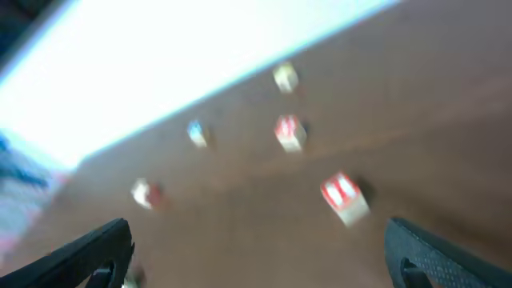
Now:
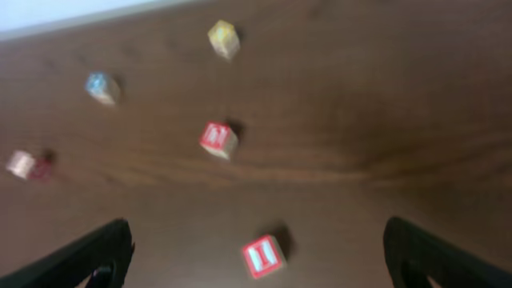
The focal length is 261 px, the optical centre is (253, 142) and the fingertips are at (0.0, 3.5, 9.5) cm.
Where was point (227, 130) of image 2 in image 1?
[295, 121]
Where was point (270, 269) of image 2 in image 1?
[349, 202]
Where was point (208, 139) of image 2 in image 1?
[281, 130]
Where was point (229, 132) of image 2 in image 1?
[297, 123]
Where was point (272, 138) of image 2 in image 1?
[334, 123]
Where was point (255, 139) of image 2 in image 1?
[321, 129]
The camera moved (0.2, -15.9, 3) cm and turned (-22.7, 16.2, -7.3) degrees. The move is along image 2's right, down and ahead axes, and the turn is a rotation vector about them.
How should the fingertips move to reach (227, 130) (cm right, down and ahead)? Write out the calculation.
Same point in image 1: (295, 121)
Lens distortion: small
Corrected for the turn = (295, 121) rotated by (22.7, -16.2, 7.3) degrees = (230, 9)
Parallax in y = 9 - 130 = -121 px
Pixels from centre = 9 - 142 = -133 px
Depth = (focal length × move down - pixels from centre × move ahead) / parallax = (261 × (-15.9) - (-133) × 3) / (-121) = (-4149.9 - (-399)) / (-121) = -3750.9 / (-121) = 31.0 cm
Right of the camera = (x - centre x) × depth / focal length = (227 - 253) × 31.0 / 261 = -3.1 cm
Down from the camera = (y - centre y) × depth / focal length = (130 - 142) × 31.0 / 261 = -1.4 cm
From the fingertips = (right, down, depth) - fingertips = (-3.1, -1.4, 31.0) - (0.0, 3.5, 9.5) = (-3.1, -4.9, 21.5) cm
Between the fingers? no
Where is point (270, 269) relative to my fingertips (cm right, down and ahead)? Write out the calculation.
Same point in image 1: (349, 202)
Lens distortion: small
Corrected for the turn = (349, 202) rotated by (22.7, -16.2, 7.3) degrees = (268, 103)
Parallax in y = 103 - 269 = -166 px
Pixels from centre = 103 - 142 = -39 px
Depth = (focal length × move down - pixels from centre × move ahead) / parallax = (261 × (-15.9) - (-39) × 3) / (-166) = (-4149.9 - (-117)) / (-166) = -4032.9 / (-166) = 24.3 cm
Right of the camera = (x - centre x) × depth / focal length = (270 - 253) × 24.3 / 261 = 1.6 cm
Down from the camera = (y - centre y) × depth / focal length = (269 - 142) × 24.3 / 261 = 11.8 cm
From the fingertips = (right, down, depth) - fingertips = (1.6, 11.8, 24.3) - (0.0, 3.5, 9.5) = (1.6, 8.3, 14.8) cm
Between the fingers? no
